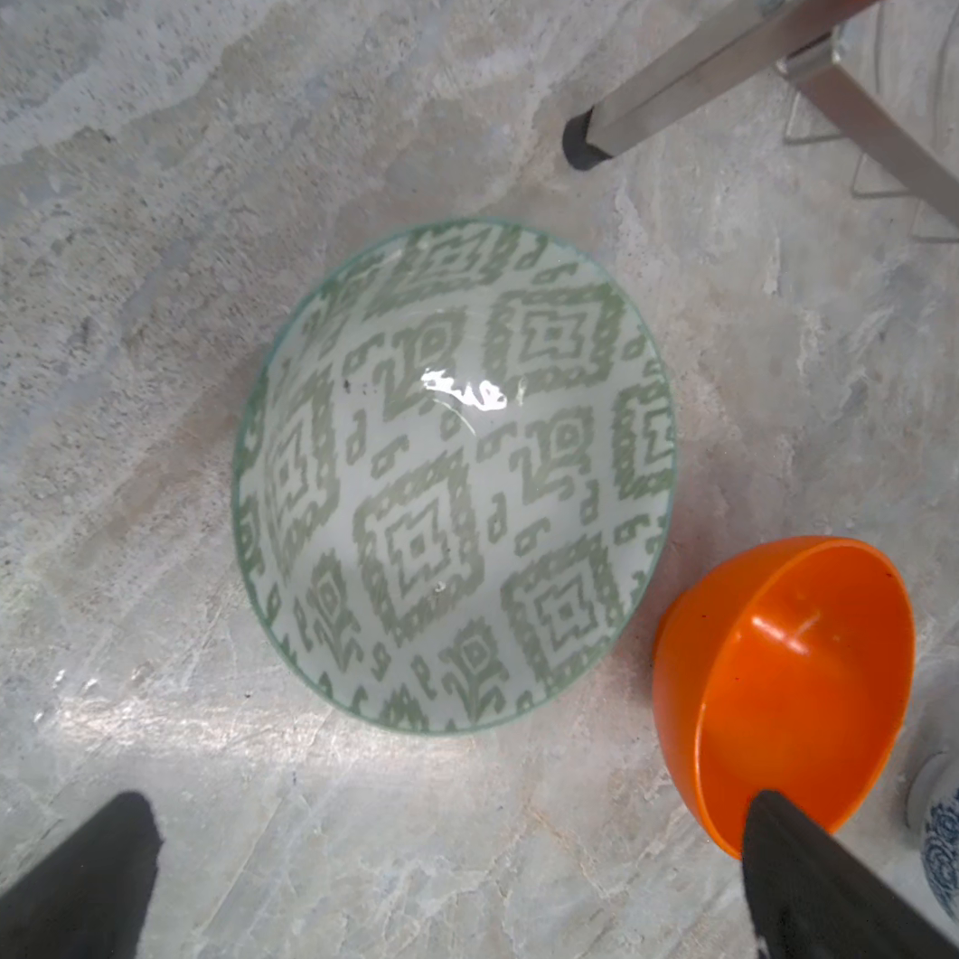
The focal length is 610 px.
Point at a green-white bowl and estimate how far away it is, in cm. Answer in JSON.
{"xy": [455, 483], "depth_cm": 20.2}
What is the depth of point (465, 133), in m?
0.19
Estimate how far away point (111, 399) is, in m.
0.16
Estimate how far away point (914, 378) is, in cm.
30.0
